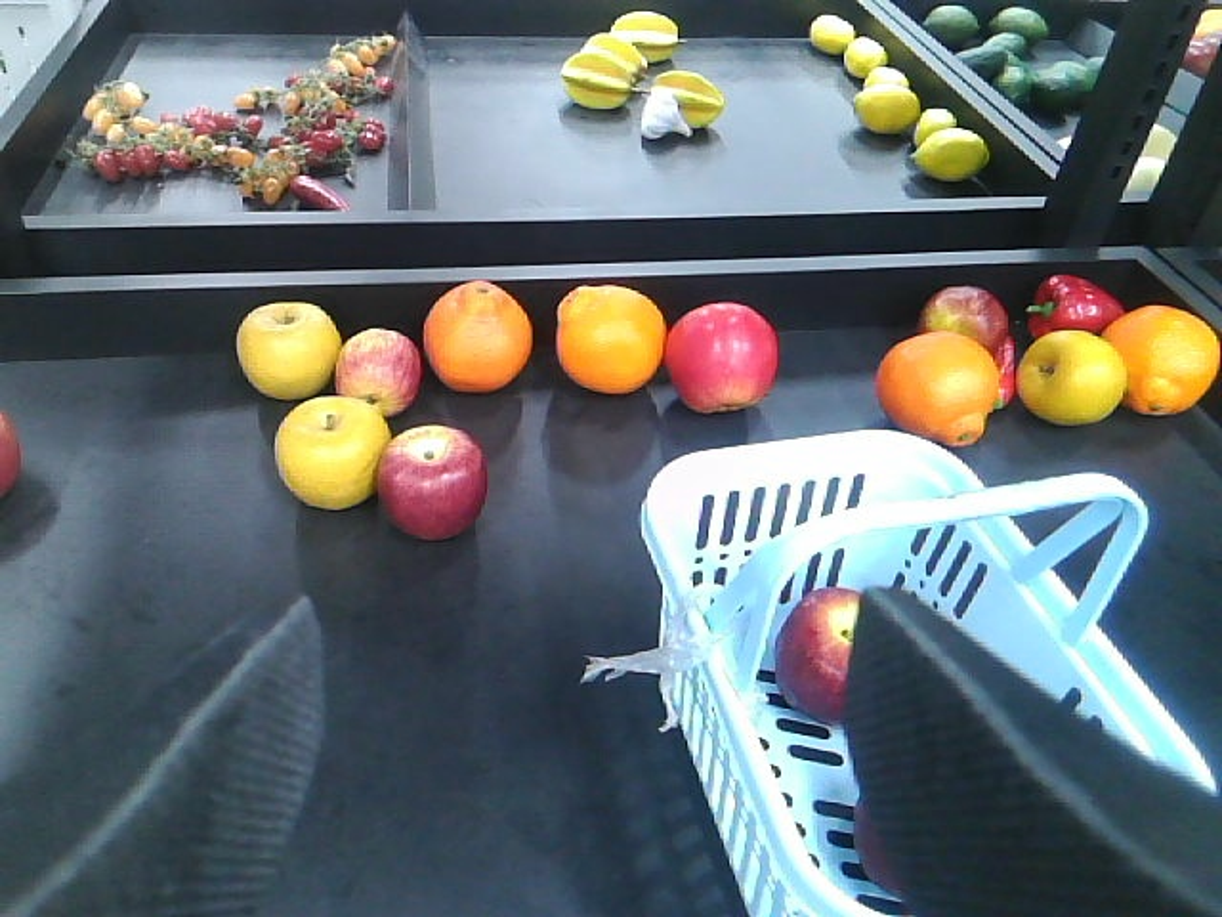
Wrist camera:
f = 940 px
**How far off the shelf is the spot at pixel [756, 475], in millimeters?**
141 mm

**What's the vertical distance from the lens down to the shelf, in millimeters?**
511 mm

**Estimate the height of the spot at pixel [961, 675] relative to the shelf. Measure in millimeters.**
434 mm

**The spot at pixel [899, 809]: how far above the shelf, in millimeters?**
414 mm

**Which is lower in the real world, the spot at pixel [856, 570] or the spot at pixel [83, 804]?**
the spot at pixel [856, 570]

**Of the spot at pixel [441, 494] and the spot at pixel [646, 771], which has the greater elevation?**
the spot at pixel [441, 494]

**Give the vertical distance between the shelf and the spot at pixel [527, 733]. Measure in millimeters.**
0 mm

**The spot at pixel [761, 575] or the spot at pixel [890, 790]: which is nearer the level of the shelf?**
the spot at pixel [761, 575]

